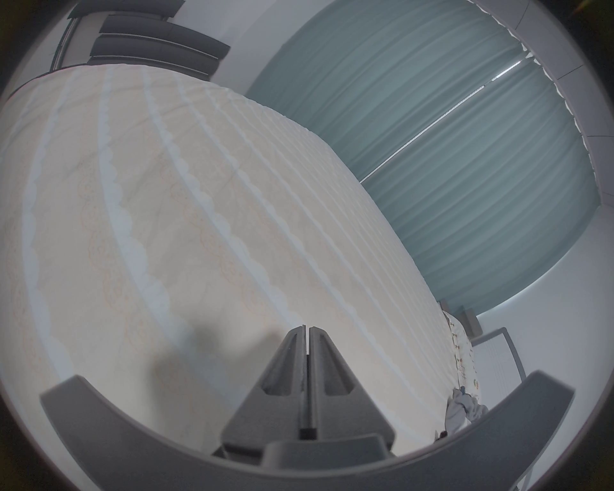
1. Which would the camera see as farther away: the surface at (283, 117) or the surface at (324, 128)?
the surface at (324, 128)
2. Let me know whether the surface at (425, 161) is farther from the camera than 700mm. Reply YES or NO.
YES
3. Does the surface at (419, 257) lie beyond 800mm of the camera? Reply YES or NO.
YES
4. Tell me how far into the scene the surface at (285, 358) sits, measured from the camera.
67mm
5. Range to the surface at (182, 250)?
105mm
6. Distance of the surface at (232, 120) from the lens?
267mm
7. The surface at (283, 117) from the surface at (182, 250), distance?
729mm
